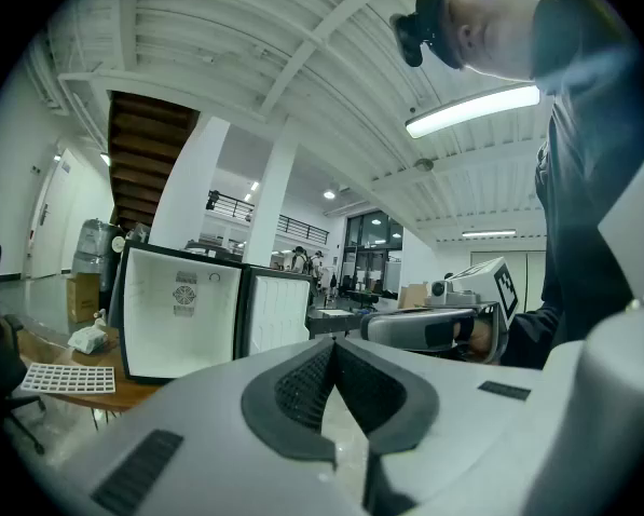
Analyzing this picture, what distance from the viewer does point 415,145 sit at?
63.06 inches

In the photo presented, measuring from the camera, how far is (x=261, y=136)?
159.1 cm

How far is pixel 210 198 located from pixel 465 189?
7686 mm

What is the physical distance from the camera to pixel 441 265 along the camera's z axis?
454.3cm

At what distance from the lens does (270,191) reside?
1.47m

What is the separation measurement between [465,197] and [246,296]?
11.490ft

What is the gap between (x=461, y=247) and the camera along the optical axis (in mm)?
4144

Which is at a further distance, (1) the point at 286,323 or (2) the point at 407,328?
(1) the point at 286,323

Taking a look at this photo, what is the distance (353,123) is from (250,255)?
180.1 cm

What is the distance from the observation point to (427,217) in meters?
3.38

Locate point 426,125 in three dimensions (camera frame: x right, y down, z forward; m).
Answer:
(0.884, -1.150, 1.020)

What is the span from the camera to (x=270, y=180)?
4.810ft

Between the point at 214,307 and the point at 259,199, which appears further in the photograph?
the point at 259,199

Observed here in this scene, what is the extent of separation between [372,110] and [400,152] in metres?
0.72

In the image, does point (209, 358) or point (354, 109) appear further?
point (354, 109)

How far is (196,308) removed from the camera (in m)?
0.63

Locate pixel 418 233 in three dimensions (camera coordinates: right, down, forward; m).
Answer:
(2.468, -0.635, 3.797)

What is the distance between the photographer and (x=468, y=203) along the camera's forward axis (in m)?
2.36

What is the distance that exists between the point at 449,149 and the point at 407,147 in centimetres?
54.6

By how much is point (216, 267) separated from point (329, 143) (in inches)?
84.32

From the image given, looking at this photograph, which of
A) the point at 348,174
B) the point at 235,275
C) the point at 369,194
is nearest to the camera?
the point at 235,275

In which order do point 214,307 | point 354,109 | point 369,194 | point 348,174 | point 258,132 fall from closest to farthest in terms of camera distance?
1. point 214,307
2. point 354,109
3. point 258,132
4. point 348,174
5. point 369,194

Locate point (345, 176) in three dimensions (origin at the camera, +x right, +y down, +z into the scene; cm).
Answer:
(33.1, -117.0, 218.1)
